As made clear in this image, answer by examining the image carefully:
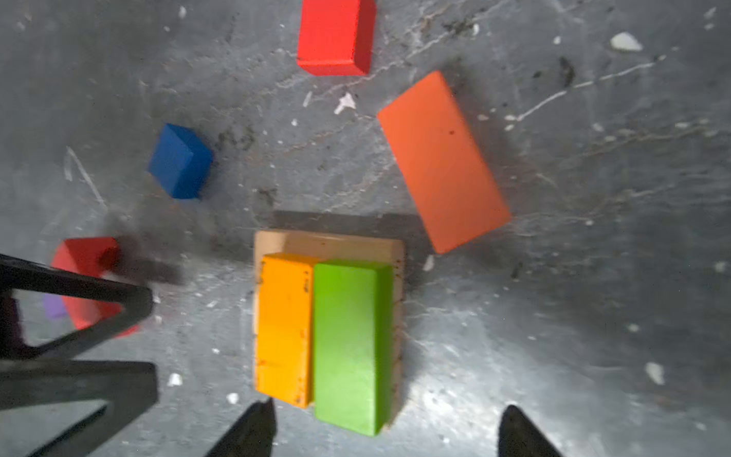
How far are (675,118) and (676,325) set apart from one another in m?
0.06

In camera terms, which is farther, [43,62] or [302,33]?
[43,62]

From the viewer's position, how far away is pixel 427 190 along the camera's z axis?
0.431ft

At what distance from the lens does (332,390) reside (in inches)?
5.58

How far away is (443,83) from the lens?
12.7 centimetres

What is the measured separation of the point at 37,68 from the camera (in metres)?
0.30

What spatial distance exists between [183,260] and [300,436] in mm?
122

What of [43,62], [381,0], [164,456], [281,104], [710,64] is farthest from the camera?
[43,62]

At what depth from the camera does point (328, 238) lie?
15.5 centimetres

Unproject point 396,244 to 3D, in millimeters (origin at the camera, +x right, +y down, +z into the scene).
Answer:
(13, 6, 144)

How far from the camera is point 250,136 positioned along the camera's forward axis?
194 millimetres

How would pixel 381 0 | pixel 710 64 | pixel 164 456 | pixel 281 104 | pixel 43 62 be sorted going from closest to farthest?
pixel 710 64, pixel 381 0, pixel 281 104, pixel 164 456, pixel 43 62

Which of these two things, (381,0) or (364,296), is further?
(381,0)

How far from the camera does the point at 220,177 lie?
8.10 inches

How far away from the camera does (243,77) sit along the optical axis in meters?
0.19

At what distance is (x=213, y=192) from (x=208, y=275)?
0.05 metres

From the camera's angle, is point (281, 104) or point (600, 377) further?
point (281, 104)

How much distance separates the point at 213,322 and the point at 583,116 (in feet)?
0.70

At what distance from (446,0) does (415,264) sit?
0.10m

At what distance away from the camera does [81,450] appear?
125 mm

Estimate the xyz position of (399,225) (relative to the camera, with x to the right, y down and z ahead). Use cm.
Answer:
(1.5, -0.1, 15.4)

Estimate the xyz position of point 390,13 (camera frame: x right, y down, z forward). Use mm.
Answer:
(11, -89, 151)
